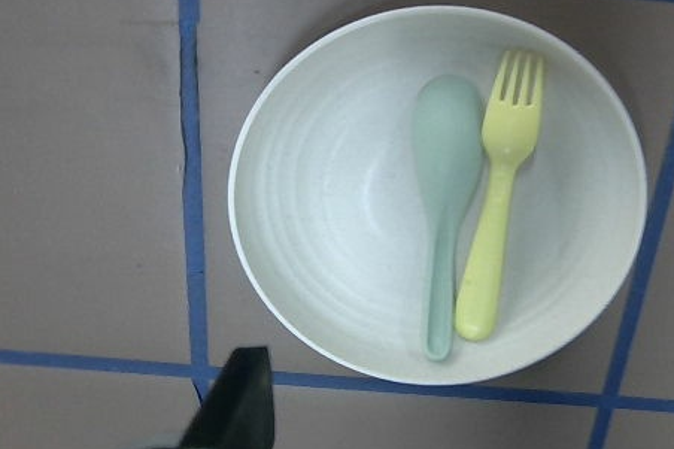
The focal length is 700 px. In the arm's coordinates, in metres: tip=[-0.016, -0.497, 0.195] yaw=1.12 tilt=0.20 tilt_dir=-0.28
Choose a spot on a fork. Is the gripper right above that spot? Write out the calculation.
Fork: pixel (512, 118)
Where the gripper would land: (447, 120)
Offset right in the image ≈ 0.029 m
Offset up in the image ≈ 0.002 m
Image right, in the arm's axes = (cos(yaw), sin(yaw)) = (cos(1.12), sin(1.12)) = (0.436, 0.900)
Image up, in the arm's axes = (-sin(yaw), cos(yaw)) = (-0.900, 0.436)
Move = offset right × image right + offset up × image up = 0.029 × (0.436, 0.900) + 0.002 × (-0.900, 0.436) = (0.011, 0.027) m
Goal = tip + move = (-0.016, -0.497) + (0.011, 0.027) = (-0.005, -0.470) m
Length of the move = √(0.011² + 0.027²) = 0.029 m
Lined up (within 0.02 m)? 0.029 ≥ 0.02, so no
